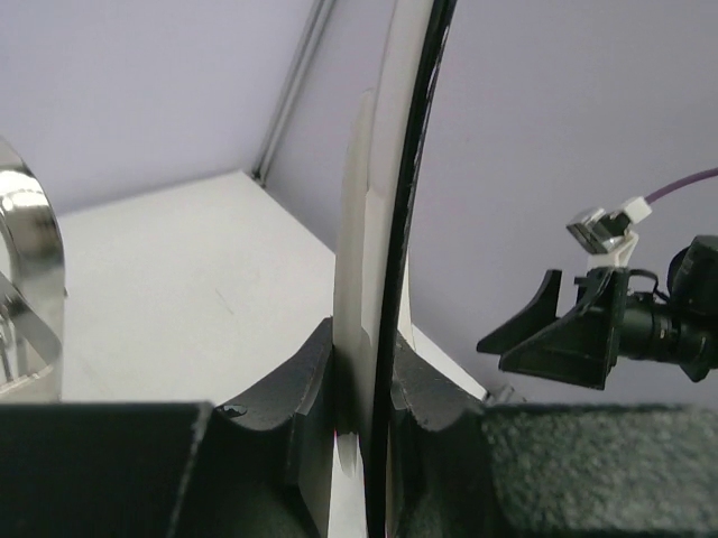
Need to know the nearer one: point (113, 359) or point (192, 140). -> Point (113, 359)
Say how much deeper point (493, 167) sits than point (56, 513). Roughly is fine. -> 74 centimetres
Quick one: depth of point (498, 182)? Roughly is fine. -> 77 centimetres
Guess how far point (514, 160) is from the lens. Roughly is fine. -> 74 centimetres
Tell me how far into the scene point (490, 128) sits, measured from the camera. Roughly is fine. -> 75 centimetres
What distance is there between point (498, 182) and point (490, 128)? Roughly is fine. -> 9 centimetres
